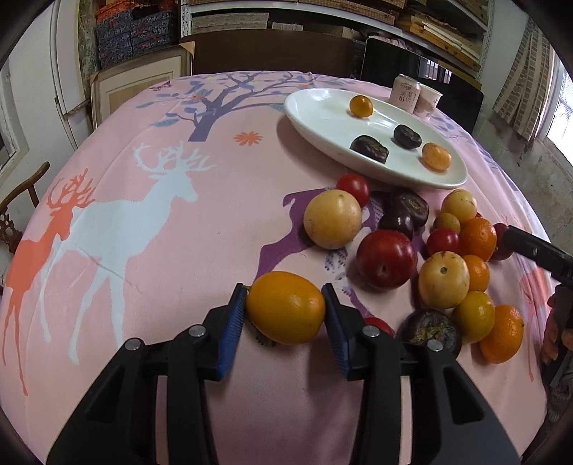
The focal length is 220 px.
open gripper how much for the yellow round fruit at pixel x=332, y=219? Use centimeters.
=> 4.1 cm
Which is at a greater distance from the camera, the red plum at pixel x=386, y=258 or the pink deer-print cloth at pixel x=143, y=233?
=> the pink deer-print cloth
How wide must the gripper open to fit around the yellow-orange fruit at pixel x=285, y=308? Use centimeters.
=> 3.9 cm
I need to know which of the white oval plate at pixel x=322, y=107 and the yellow-orange fruit at pixel x=285, y=308 is farther from the camera.
=> the white oval plate
